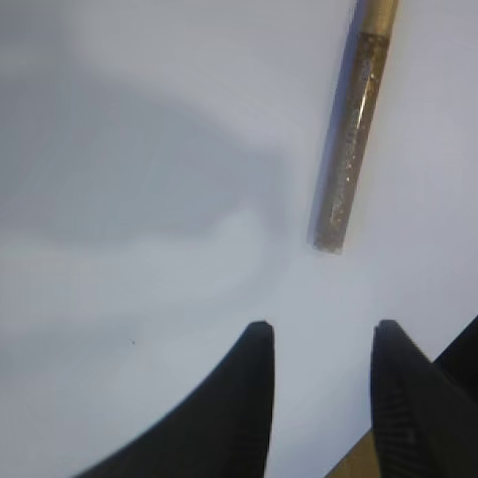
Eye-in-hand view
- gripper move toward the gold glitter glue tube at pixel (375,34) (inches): right: 0.8, up: 2.8, forward: 4.4
